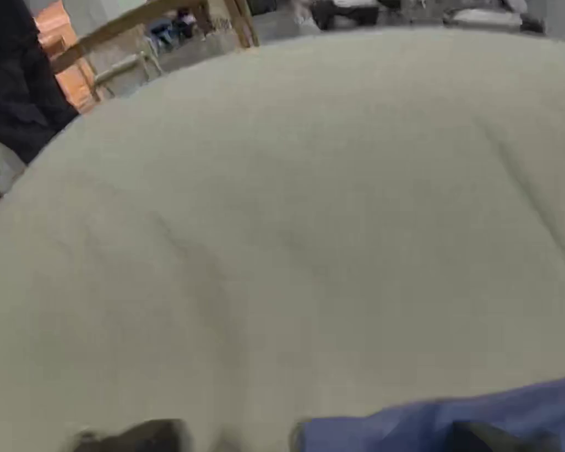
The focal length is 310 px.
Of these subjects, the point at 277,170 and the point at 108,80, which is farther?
the point at 108,80

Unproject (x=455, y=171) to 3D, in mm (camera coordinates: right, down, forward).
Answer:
(114, -41, 189)

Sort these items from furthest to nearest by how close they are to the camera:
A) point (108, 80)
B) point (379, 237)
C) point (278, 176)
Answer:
point (108, 80)
point (278, 176)
point (379, 237)

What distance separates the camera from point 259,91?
0.41 metres

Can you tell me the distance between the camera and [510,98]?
10.28 inches

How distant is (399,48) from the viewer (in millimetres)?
461

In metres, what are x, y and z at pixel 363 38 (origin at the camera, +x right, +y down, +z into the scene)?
(0.152, -0.391, 0.562)

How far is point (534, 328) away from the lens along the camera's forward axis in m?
0.10

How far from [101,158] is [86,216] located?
17.1 centimetres

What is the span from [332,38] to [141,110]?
0.42 metres

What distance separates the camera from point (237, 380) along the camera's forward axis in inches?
4.91

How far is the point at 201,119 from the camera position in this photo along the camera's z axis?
389 millimetres

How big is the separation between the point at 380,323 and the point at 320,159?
0.476ft

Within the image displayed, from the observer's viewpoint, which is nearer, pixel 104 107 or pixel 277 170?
pixel 277 170

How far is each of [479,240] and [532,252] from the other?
1.22 inches

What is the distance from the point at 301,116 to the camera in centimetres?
30.8

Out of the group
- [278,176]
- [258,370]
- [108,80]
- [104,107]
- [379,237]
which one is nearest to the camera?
[258,370]

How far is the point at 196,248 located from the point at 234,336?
7.6 cm

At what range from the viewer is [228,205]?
223 millimetres

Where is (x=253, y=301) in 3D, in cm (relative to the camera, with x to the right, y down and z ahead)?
(-1.5, 3.8, 15.4)

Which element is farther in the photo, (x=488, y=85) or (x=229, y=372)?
(x=488, y=85)

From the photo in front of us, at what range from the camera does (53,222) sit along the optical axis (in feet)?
1.08

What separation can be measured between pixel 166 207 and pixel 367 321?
18.7cm
